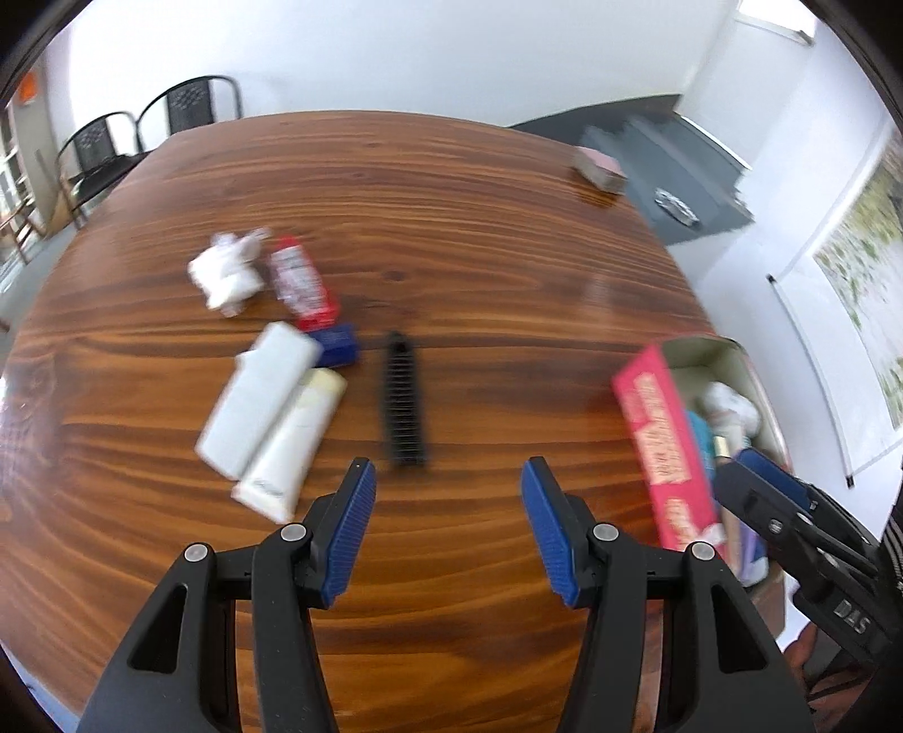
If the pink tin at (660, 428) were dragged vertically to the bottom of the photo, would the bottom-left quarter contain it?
no

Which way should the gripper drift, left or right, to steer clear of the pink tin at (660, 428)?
left

